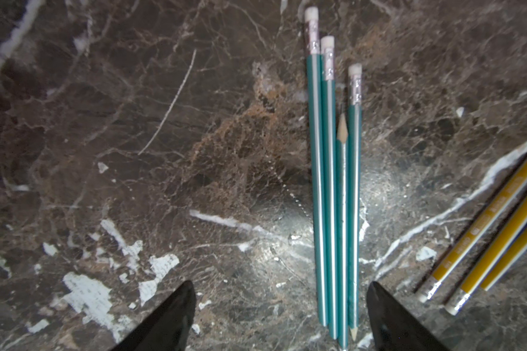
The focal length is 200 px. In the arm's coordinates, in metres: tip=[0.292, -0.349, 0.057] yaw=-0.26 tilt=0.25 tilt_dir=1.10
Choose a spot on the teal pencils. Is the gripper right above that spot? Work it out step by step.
Teal pencils: at (328, 201)
Spot straight below the gripper: (276, 241)
Gap right in the picture: about 0.033 m
Gap up in the picture: about 0.028 m
Picture right, in the arm's axes = (cos(yaw), sin(yaw)) = (cos(-0.26), sin(-0.26)) = (0.966, -0.257)
Picture up, in the arm's axes = (-sin(yaw), cos(yaw)) = (0.257, 0.966)
Move = gap right * picture right + gap up * picture up = 0.033 * (0.966, -0.257) + 0.028 * (0.257, 0.966) = (0.039, 0.019) m
Target = tip + move = (0.292, -0.349) + (0.039, 0.019) = (0.331, -0.330) m
Distance to move = sqrt(0.039^2 + 0.019^2) = 0.043 m
Lined up (within 0.02 m)? 0.043 >= 0.02, so no
